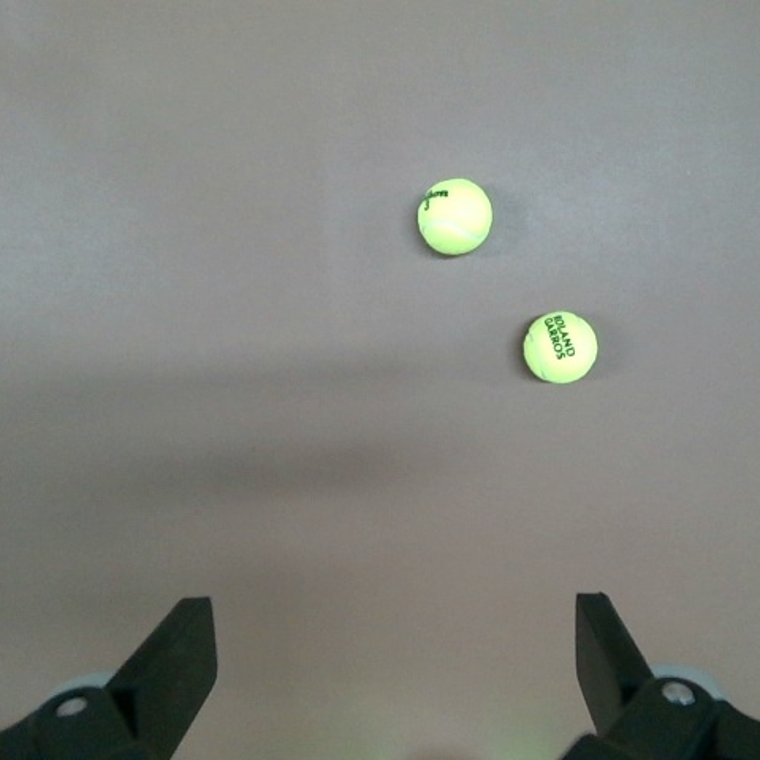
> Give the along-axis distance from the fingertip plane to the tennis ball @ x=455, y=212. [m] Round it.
The tennis ball @ x=455, y=212: 0.39 m.
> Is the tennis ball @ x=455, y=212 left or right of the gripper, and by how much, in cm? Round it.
Around 3 cm to the right.
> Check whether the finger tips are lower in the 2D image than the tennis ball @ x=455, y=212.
Yes.
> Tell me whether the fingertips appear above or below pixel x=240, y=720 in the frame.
The fingertips appear above pixel x=240, y=720 in the frame.
